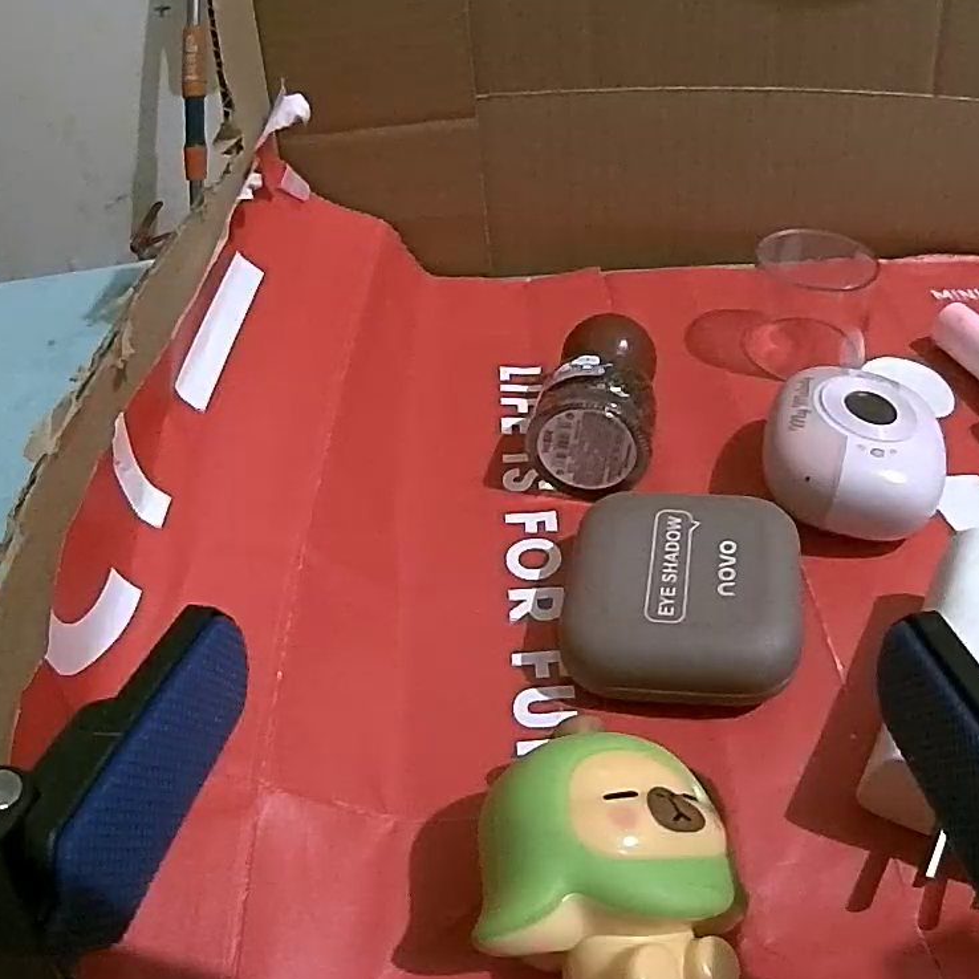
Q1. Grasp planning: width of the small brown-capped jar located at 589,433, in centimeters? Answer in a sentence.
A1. The real-world width of the small brown-capped jar located at 589,433 is close to 2.9 centimeters.

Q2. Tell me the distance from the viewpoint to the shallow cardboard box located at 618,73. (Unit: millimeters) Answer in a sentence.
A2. The distance from the camera to the shallow cardboard box located at 618,73 is 253 millimeters.

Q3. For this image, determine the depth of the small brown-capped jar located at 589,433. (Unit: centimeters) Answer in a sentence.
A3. Along the camera's viewing axis, the small brown-capped jar located at 589,433 is 19.3 centimeters out.

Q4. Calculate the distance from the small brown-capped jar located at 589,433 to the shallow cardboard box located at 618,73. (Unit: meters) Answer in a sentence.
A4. The distance of the small brown-capped jar located at 589,433 from the shallow cardboard box located at 618,73 is about 0.129 meters.

